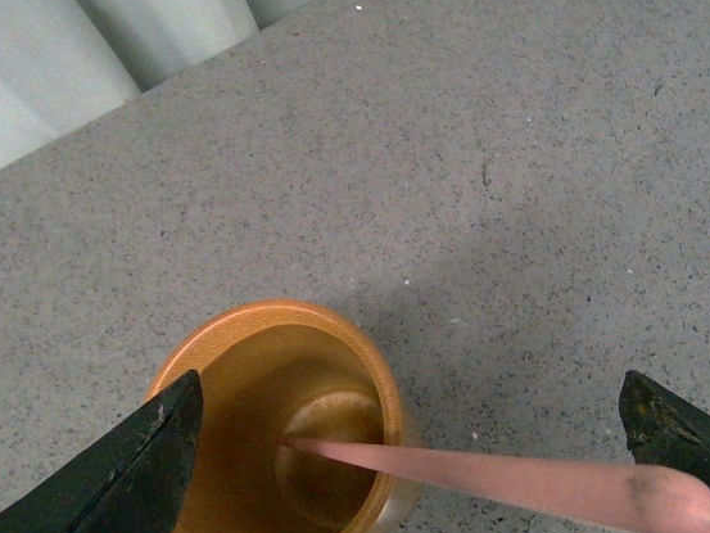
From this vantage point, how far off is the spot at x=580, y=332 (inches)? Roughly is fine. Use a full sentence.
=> The z-distance from the camera to the spot at x=580, y=332 is 11 in.
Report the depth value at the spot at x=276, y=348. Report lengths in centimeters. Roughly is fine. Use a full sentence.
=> Relative to the camera, the spot at x=276, y=348 sits at a depth of 19 cm.
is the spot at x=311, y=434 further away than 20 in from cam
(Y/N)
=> N
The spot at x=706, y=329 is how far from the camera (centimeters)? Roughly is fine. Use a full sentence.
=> The spot at x=706, y=329 lies at roughly 26 cm from the camera.
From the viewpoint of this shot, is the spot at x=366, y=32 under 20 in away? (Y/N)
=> Y
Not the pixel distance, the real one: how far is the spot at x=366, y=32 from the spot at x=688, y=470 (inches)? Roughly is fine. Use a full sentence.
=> The distance of the spot at x=366, y=32 from the spot at x=688, y=470 is about 15 in.
